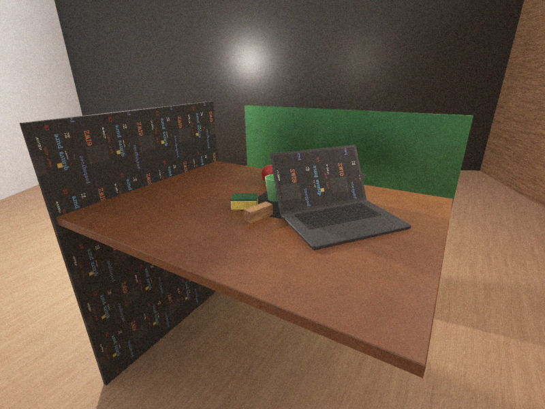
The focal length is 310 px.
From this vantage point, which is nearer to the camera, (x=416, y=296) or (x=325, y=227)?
(x=416, y=296)

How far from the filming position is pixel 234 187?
1300mm

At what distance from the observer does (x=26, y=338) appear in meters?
1.61

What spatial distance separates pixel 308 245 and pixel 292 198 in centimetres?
23.2

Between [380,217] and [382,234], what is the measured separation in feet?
0.32

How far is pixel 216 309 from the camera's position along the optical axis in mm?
1793

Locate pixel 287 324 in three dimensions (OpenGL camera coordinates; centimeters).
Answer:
(8.0, -65.1, -167.9)

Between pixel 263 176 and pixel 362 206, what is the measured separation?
454mm

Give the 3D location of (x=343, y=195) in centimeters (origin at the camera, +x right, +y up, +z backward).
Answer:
(25.1, 3.3, -109.8)

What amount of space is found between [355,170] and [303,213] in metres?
0.27

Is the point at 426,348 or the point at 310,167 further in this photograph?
the point at 310,167

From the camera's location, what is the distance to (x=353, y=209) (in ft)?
3.43

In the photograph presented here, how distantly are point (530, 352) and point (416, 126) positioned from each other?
1225 mm

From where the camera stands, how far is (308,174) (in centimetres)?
106.5

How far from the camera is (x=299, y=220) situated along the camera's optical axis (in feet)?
3.20

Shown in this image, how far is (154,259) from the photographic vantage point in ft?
2.67

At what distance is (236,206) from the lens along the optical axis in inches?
42.49

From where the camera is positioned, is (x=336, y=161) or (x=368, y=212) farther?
(x=336, y=161)

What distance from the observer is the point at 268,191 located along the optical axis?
1145 millimetres

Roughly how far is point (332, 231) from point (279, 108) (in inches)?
41.40

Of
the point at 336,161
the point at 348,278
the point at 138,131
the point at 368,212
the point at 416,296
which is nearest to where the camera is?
the point at 416,296

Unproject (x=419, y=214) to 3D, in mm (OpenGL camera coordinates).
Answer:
(493, -33, -1035)

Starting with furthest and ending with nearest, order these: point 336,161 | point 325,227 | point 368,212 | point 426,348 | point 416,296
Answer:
point 336,161, point 368,212, point 325,227, point 416,296, point 426,348
